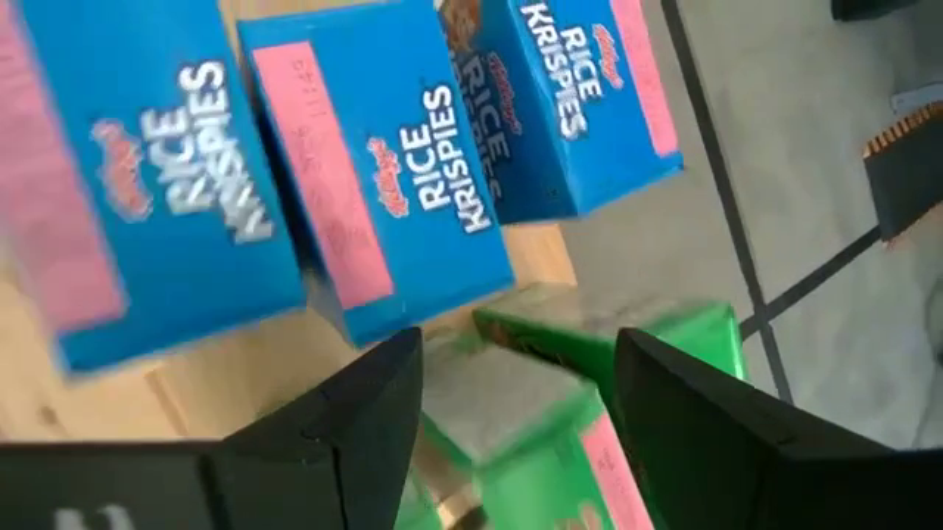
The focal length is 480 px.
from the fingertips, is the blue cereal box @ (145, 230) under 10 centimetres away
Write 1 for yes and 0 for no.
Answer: 1
